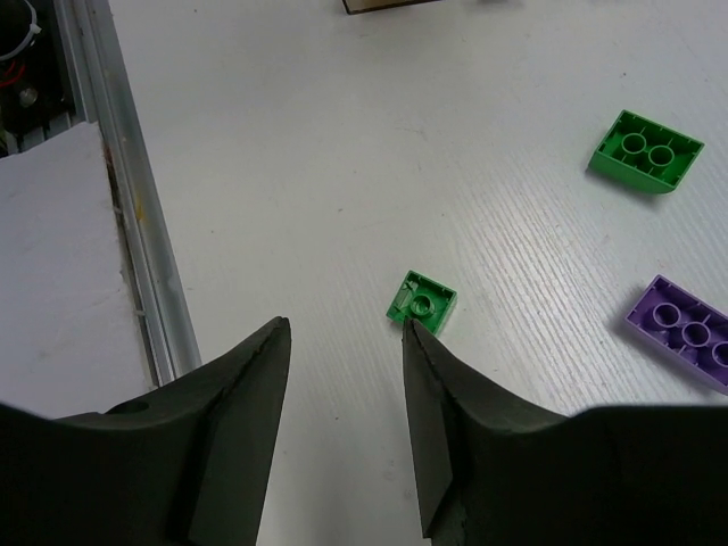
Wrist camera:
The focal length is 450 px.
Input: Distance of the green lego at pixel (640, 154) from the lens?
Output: Close to 257 mm.
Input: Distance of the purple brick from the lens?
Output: Close to 239 mm.
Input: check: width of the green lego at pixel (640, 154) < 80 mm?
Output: Yep.
